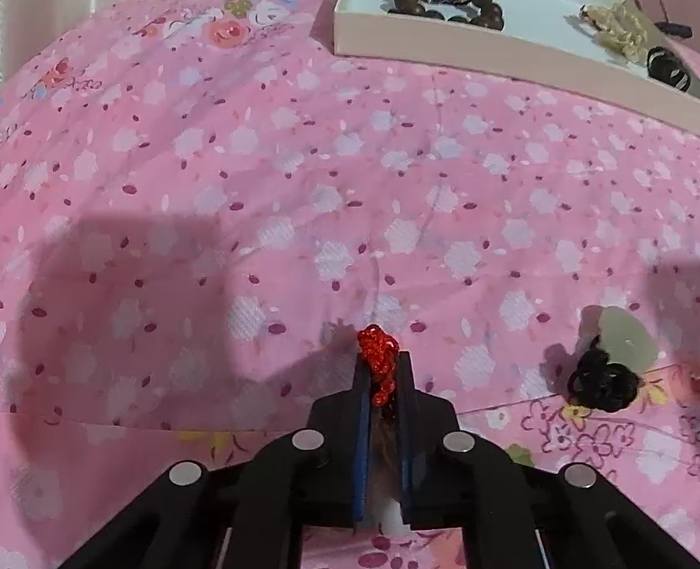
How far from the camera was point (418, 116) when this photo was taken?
0.200m

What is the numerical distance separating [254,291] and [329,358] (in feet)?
0.127

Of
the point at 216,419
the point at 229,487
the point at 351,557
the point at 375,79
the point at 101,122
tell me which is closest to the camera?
the point at 229,487

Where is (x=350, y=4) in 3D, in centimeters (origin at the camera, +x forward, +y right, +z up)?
(26.7, -0.4, 23.1)

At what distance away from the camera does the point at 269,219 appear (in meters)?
0.163

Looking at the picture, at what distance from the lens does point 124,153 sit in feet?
0.583

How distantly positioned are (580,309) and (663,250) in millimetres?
77

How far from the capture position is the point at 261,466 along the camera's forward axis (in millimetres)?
66

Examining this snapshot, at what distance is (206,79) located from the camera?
20.9cm

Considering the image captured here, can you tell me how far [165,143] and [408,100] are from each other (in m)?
0.135

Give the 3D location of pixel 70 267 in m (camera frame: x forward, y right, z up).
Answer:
(0.141, -0.124, 0.006)

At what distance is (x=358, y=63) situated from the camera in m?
0.224

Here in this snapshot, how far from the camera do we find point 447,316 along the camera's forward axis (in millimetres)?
143

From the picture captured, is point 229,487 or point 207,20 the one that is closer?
point 229,487

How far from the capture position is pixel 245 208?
0.165m

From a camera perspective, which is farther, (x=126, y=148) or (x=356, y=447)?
(x=126, y=148)

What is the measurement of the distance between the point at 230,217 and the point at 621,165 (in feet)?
0.726

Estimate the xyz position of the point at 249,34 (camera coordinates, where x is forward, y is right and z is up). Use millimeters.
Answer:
(241, -78, 183)

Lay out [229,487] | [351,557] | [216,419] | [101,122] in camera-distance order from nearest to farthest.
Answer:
[229,487]
[351,557]
[216,419]
[101,122]

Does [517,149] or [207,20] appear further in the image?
[207,20]

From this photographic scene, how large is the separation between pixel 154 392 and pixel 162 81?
18.4 cm

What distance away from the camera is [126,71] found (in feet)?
0.606

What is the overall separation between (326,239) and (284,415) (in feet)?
0.234
